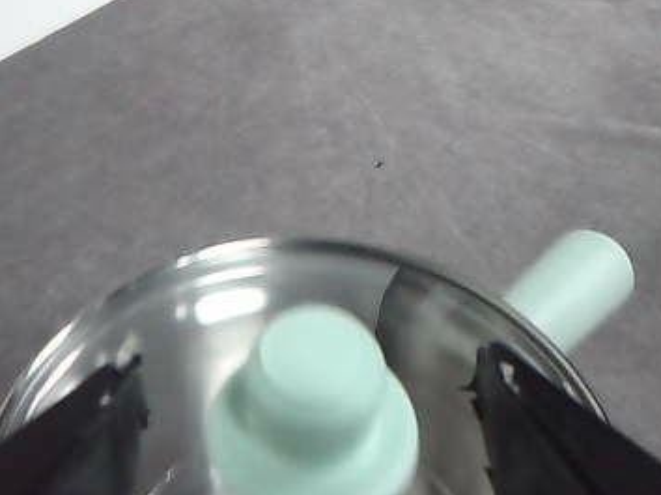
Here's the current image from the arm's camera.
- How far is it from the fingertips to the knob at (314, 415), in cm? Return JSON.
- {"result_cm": 6.0}
